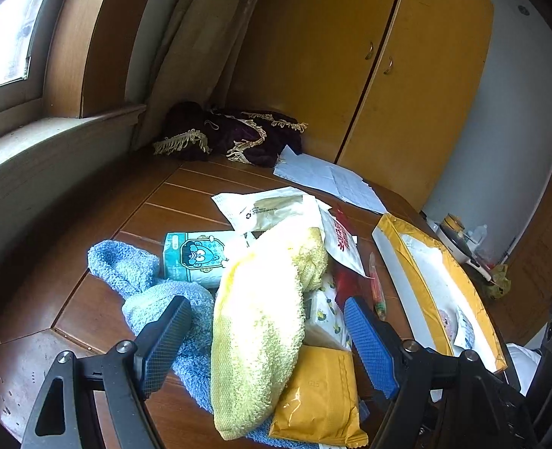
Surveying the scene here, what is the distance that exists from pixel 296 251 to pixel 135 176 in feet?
0.913

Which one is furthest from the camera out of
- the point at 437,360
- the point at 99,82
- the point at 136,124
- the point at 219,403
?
the point at 136,124

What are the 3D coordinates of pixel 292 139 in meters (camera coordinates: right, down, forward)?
(0.045, -0.235, 0.617)

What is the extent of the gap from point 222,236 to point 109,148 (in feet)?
0.857

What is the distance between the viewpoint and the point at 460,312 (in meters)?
0.277

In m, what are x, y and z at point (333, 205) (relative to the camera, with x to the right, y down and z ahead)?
(0.109, -0.036, 0.436)

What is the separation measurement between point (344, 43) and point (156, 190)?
2.156ft

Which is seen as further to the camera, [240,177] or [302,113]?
[302,113]

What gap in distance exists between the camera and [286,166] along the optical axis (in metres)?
0.536

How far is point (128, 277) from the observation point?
12.6 centimetres

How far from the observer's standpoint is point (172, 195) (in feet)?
0.946

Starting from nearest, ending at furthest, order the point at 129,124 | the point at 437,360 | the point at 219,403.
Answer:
the point at 437,360
the point at 219,403
the point at 129,124

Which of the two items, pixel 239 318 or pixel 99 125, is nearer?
pixel 239 318

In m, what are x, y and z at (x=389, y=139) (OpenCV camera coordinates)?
(0.372, -0.281, 0.670)

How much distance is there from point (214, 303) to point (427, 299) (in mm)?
220

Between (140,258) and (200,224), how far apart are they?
10.6cm

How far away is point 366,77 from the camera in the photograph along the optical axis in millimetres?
578

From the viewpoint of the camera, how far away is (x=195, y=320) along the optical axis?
0.110m

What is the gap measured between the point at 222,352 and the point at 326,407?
69 millimetres

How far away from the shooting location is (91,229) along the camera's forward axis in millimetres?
188

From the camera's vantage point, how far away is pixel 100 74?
0.191 metres

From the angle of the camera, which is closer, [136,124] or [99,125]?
[99,125]

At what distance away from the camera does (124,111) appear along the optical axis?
0.266 m
